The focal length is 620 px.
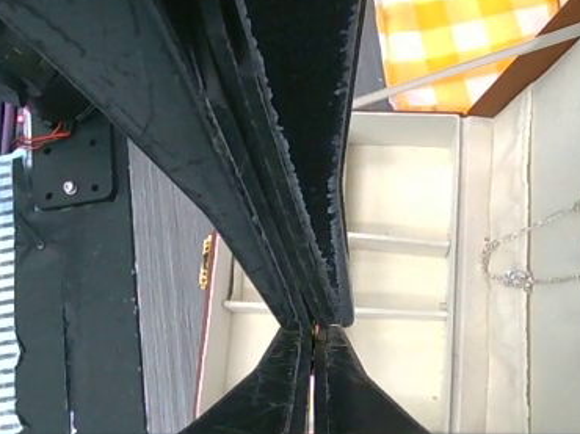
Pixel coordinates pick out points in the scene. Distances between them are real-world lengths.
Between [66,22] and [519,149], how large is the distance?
13.71 inches

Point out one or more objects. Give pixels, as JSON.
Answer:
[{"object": "tiny copper-coloured ring", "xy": [312, 329]}, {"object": "thin silver chain necklace", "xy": [543, 256]}]

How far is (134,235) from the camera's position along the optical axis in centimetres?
50.8

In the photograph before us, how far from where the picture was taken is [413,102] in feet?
1.600

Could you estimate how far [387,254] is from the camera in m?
0.461

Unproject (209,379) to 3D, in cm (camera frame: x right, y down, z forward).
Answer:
(-5.5, 11.2, 41.7)

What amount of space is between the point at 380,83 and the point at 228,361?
0.829 feet

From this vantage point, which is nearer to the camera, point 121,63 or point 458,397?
point 121,63

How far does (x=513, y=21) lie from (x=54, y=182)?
39.8 centimetres

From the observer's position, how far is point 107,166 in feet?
1.697

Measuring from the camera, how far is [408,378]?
0.434 metres

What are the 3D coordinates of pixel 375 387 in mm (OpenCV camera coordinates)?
(14, 28, 99)

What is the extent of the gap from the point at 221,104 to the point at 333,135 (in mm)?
17

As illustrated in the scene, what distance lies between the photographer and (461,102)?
48.4cm

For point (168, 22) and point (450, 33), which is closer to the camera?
point (168, 22)

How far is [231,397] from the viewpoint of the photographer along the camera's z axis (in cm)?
9.5

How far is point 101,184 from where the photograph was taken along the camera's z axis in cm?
51.4

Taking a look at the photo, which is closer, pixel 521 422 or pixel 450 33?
pixel 521 422
